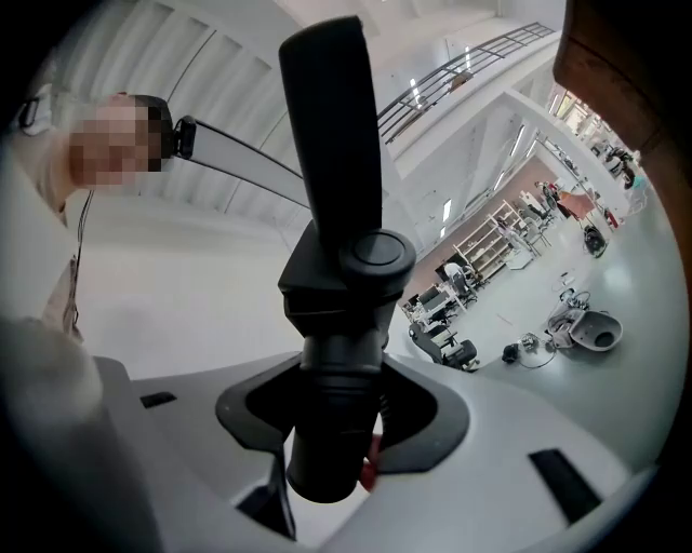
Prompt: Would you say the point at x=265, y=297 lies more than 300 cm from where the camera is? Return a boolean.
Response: false

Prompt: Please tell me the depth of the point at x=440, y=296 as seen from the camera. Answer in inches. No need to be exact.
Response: It's 168 in away.

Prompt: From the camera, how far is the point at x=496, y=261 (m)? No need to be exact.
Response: I'd estimate 4.89 m.

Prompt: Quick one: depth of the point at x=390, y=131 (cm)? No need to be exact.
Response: Estimated at 215 cm.

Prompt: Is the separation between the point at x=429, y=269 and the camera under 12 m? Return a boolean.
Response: true

